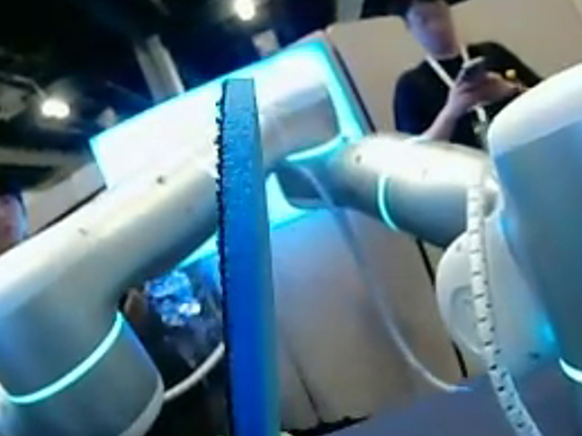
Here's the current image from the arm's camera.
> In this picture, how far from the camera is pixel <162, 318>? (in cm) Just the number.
223
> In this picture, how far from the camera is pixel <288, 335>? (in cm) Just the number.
221
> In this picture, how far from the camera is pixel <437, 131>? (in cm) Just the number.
150
